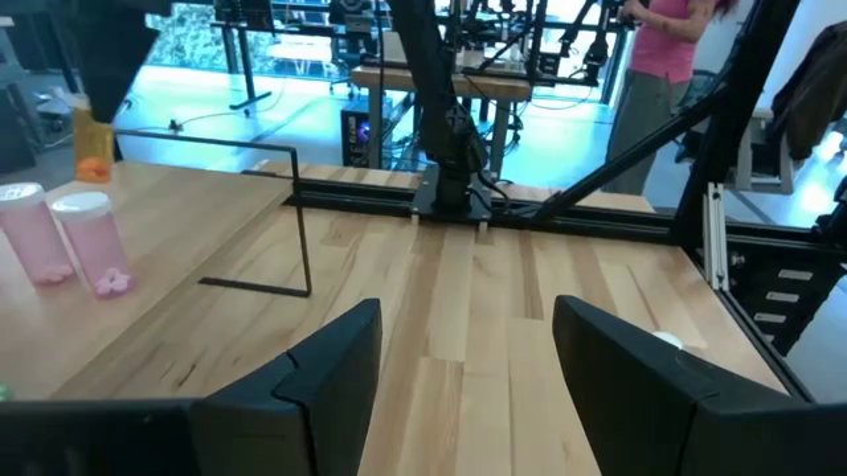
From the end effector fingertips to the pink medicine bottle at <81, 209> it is 24.2 cm.
